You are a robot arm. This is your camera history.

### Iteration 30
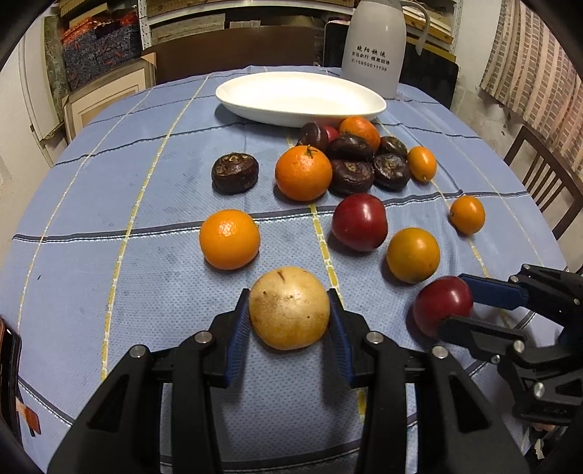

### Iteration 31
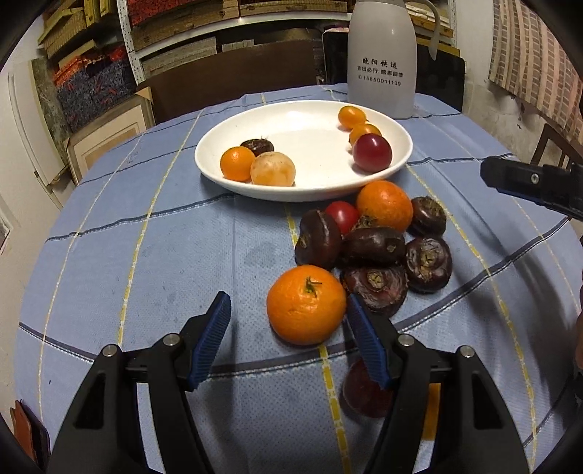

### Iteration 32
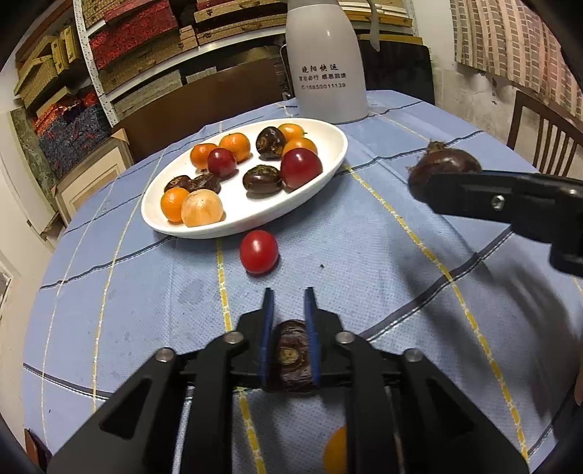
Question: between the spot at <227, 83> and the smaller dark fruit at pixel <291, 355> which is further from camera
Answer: I'd go with the spot at <227, 83>.

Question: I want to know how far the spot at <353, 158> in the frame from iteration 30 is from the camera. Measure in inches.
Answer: It's 7.3 inches away.

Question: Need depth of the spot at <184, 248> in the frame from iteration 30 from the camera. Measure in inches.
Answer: 5.9 inches.

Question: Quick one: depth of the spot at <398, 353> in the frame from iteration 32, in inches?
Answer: Depth: 4.3 inches.

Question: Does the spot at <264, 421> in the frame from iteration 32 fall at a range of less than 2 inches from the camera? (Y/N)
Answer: N

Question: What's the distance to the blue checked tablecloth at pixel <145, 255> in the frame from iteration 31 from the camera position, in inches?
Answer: It's 7.3 inches away.

